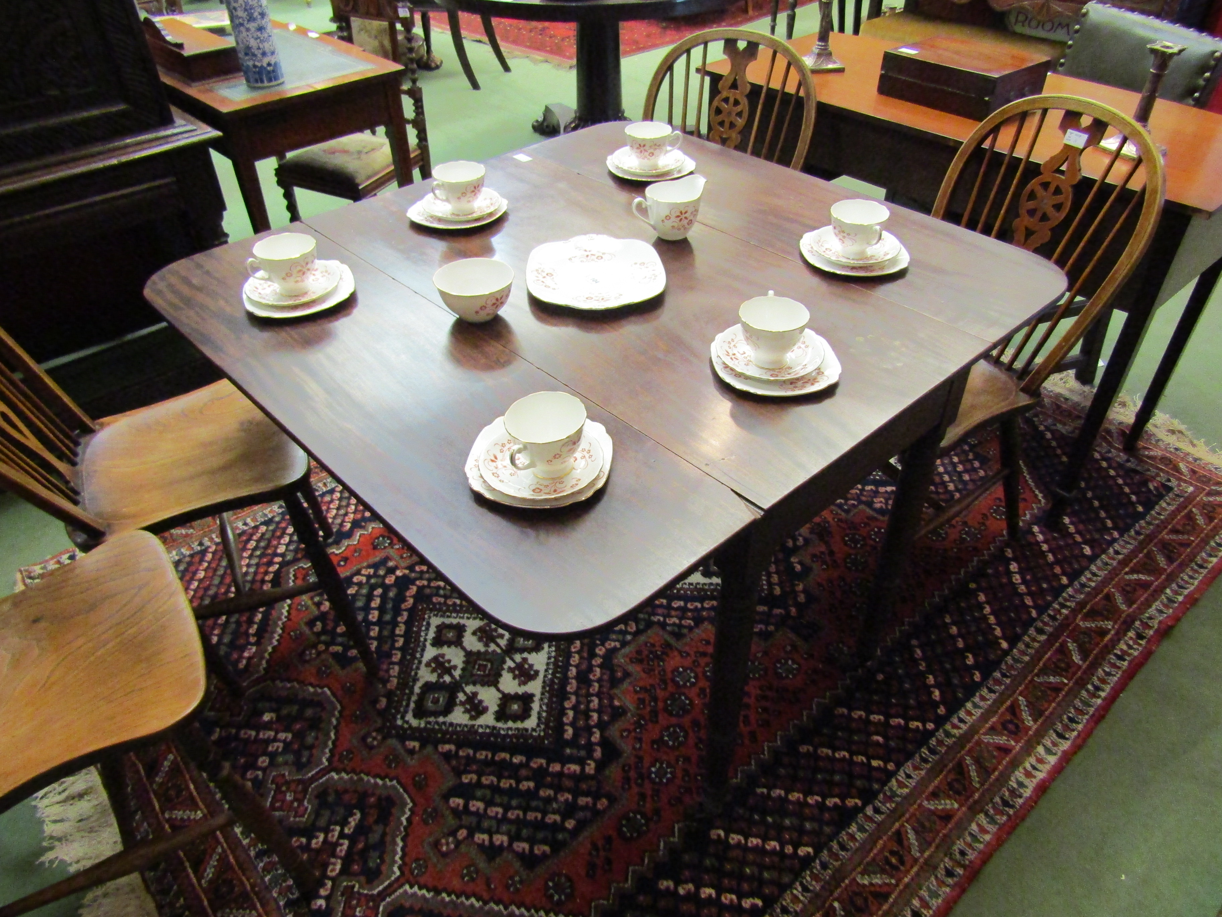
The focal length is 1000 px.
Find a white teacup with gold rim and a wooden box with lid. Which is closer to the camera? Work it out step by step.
White teacup with gold rim: pixel (545, 432), depth ≈ 108.7 cm
Wooden box with lid: pixel (961, 75), depth ≈ 190.2 cm
Comparison: 108.7 < 190.2
Closer: white teacup with gold rim
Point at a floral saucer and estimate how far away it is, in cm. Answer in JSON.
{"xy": [544, 501], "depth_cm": 106.8}
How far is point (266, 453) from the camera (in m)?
1.526
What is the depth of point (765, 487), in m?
1.090
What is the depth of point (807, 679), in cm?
172.4
